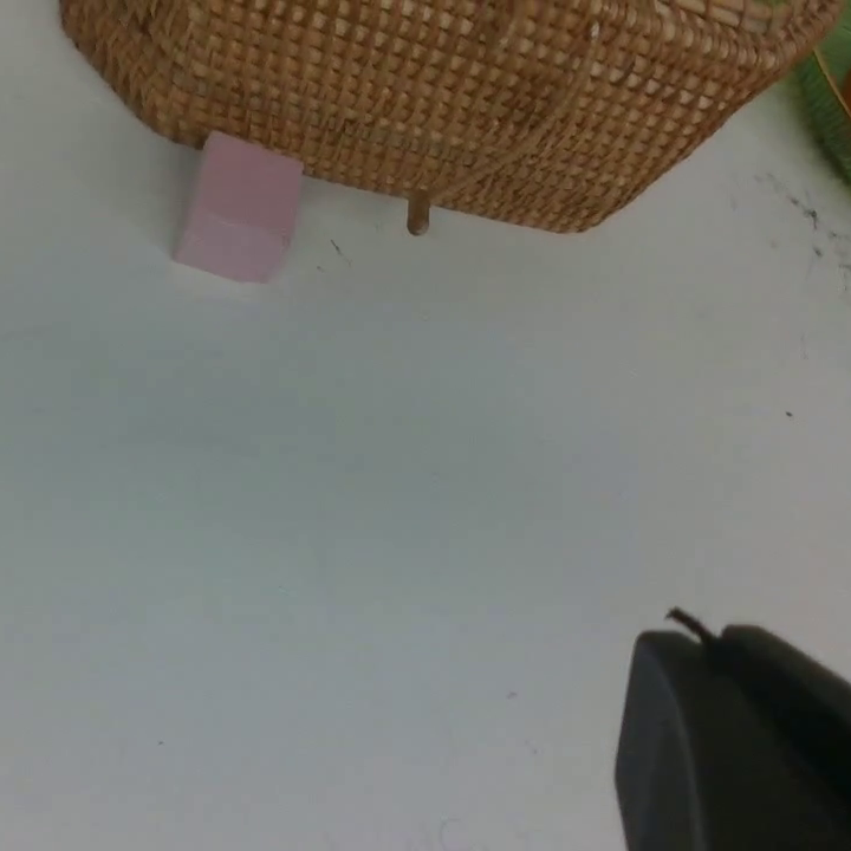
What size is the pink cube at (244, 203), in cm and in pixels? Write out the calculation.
True size: about 4.8 cm
Endpoints: (224, 277), (260, 147)
Size in pixels = sqrt((260 - 224)^2 + (277 - 147)^2) = 135 px
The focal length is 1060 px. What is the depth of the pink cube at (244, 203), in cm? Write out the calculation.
Depth = focal length * true size / size in pixels = 1060 * 4.8 / 135 = 37.7 cm
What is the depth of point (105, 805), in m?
0.322
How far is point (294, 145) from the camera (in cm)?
39.5
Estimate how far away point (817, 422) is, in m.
0.494
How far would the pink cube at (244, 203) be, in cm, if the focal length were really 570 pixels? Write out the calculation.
Depth = focal length * true size / size in pixels = 570 * 4.8 / 135 = 20.3 cm
